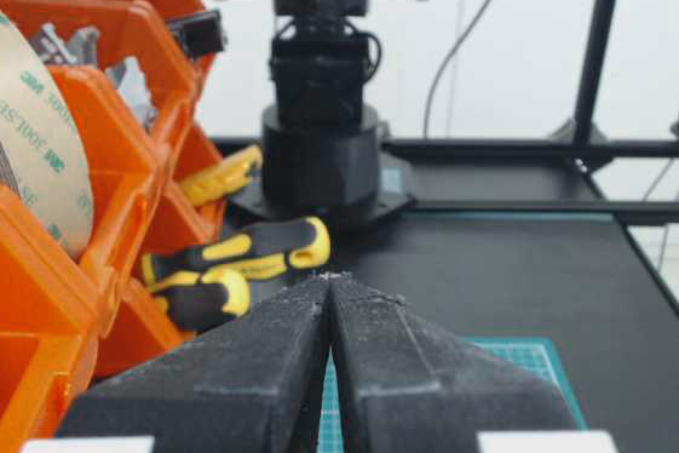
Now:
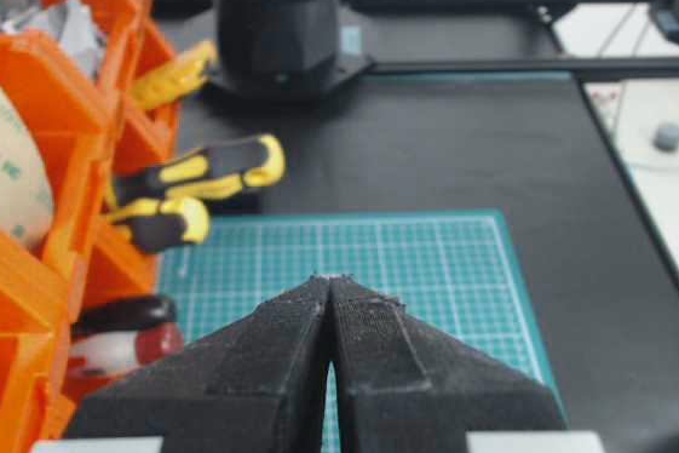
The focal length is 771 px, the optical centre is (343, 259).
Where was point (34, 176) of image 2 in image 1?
[77, 175]
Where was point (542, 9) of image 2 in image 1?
[579, 161]
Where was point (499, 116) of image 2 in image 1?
[542, 252]
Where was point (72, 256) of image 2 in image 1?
[108, 270]
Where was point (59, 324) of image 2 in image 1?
[89, 330]
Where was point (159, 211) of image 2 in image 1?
[199, 281]
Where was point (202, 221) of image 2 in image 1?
[244, 295]
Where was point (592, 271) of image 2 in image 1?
[653, 401]
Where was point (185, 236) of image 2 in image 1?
[225, 308]
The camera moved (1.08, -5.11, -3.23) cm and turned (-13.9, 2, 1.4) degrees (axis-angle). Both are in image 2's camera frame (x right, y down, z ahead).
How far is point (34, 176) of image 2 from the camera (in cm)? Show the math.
Match in image 1: (77, 175)
Lens distortion: small
Corrected for the turn = (77, 175) rotated by (13.9, -2, -1.4) degrees = (25, -18)
Disparity in y = -18 - 176 = -194 px
Pixels from centre = -18 - 259 = -277 px
Depth = (focal length * move down - pixels from centre * move ahead) / disparity = (771 * (-5.11) - (-277) * (-3.23)) / (-194) = (-3939.81 - 894.71) / (-194) = -4834.52 / (-194) = 24.9 cm
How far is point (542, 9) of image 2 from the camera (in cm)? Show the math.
Match in image 1: (579, 161)
Lens distortion: small
Corrected for the turn = (579, 161) rotated by (13.9, -2, -1.4) degrees = (559, -43)
Disparity in y = -43 - 9 = -52 px
Pixels from centre = -43 - 259 = -302 px
Depth = (focal length * move down - pixels from centre * move ahead) / disparity = (771 * (-5.11) - (-302) * (-3.23)) / (-52) = (-3939.81 - 975.46) / (-52) = -4915.27 / (-52) = 94.5 cm
